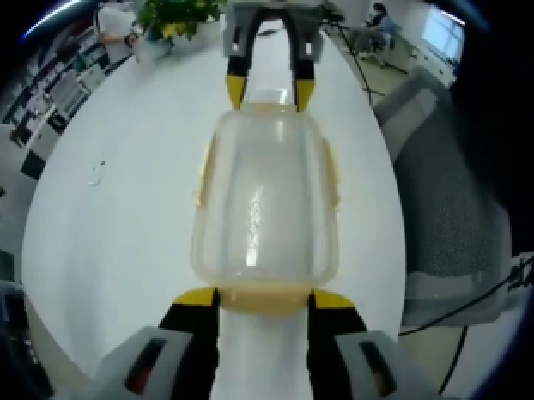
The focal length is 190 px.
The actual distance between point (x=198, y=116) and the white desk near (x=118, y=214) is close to 236 millimetres.
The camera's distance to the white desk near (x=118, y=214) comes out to 243 millimetres.
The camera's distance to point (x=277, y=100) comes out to 333 millimetres.
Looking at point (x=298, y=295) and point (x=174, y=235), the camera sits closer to point (x=298, y=295).
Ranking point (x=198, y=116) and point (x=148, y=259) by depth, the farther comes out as point (x=198, y=116).
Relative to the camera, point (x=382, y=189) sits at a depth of 254 millimetres.
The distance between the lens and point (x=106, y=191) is 261 millimetres.
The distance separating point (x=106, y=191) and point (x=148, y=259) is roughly 185 millimetres.
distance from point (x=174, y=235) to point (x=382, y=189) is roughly 320 millimetres
